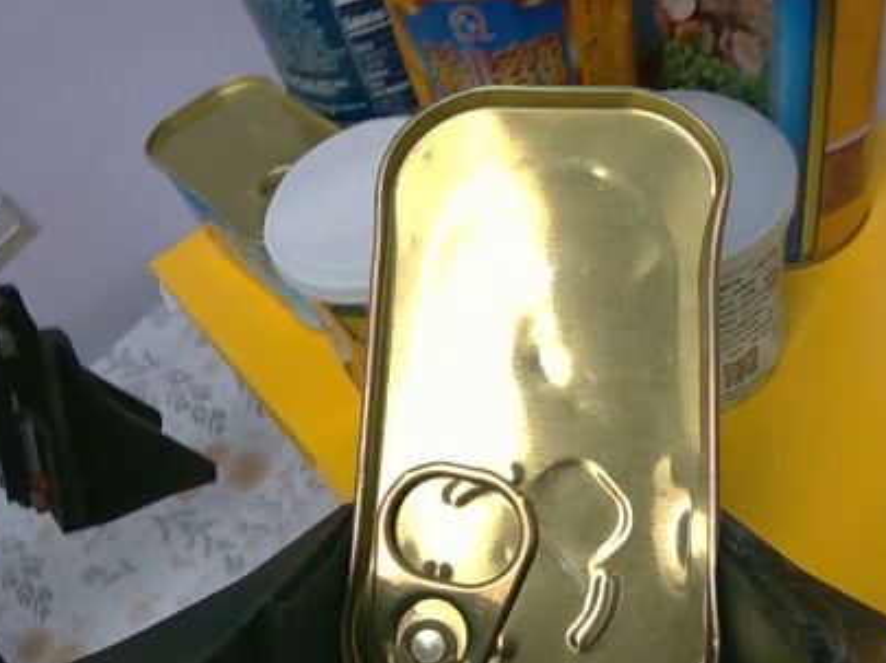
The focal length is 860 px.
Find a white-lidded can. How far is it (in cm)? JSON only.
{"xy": [758, 149], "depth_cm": 22.2}
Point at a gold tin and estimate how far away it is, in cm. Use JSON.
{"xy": [534, 598], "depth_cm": 12.1}
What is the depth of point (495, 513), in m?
0.124
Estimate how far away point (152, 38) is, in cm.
80.1
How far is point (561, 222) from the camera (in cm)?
13.3
